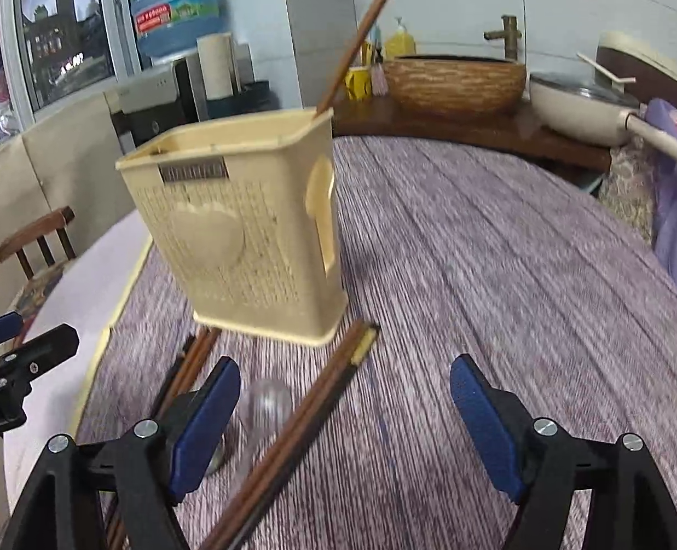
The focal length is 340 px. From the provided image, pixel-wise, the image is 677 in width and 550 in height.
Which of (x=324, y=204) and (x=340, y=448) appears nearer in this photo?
(x=340, y=448)

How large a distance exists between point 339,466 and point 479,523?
3.49 inches

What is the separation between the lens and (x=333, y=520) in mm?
148

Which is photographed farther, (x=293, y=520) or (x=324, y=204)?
(x=324, y=204)

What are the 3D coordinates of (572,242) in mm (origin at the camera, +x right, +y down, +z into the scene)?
(255, -35, 303)

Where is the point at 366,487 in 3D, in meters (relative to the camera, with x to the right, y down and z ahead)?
(0.016, 0.120, 0.162)

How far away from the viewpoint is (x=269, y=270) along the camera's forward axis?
0.21 m

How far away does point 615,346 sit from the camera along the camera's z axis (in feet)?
0.65

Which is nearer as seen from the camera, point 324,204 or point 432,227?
point 324,204

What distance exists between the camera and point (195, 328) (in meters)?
0.28

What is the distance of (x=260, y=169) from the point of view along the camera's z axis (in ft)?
0.52

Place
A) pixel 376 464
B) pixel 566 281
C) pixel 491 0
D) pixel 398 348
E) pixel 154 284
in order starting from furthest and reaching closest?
pixel 491 0, pixel 154 284, pixel 566 281, pixel 398 348, pixel 376 464

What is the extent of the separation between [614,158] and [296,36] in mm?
846

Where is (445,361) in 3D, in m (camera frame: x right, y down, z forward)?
(0.075, 0.061, 0.222)

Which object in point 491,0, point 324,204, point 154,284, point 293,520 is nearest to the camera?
point 293,520

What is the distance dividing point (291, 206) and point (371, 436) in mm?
142

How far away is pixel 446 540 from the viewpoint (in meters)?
0.13

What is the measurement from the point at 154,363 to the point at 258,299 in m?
0.12

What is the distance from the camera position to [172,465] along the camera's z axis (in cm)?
6.4

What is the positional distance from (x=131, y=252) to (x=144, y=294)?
4.49 inches

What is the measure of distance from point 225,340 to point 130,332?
0.360 ft

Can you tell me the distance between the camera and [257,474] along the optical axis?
168 mm

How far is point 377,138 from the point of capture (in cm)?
60.8
